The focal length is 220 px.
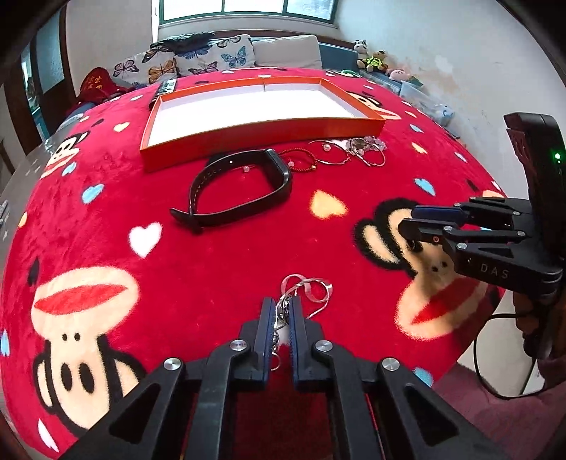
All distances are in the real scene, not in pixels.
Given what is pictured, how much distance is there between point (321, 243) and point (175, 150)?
162 millimetres

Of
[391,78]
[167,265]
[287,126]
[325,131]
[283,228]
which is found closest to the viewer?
[167,265]

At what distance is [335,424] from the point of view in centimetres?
4.5

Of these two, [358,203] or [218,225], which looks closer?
[218,225]

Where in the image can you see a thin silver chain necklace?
(307, 288)

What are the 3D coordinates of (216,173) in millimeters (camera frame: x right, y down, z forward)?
(-59, -64, 177)

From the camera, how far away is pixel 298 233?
15.7 centimetres

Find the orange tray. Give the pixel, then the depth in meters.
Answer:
[261,105], 0.275 meters

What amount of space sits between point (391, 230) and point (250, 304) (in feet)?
0.426

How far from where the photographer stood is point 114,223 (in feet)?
0.473

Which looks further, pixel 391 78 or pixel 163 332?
pixel 391 78

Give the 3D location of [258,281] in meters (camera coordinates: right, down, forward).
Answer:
(-0.016, 0.022, 0.134)

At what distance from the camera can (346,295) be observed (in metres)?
0.135

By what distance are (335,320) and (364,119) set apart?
0.234m

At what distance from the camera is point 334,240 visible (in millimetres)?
158

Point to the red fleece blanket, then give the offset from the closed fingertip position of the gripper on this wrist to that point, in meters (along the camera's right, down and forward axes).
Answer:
(212, 255), offset (-0.048, -0.029, 0.010)

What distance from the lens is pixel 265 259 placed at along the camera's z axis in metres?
0.143

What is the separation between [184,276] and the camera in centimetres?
13.0

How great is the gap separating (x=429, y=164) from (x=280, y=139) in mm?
219

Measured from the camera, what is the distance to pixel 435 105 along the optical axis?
107.8 cm
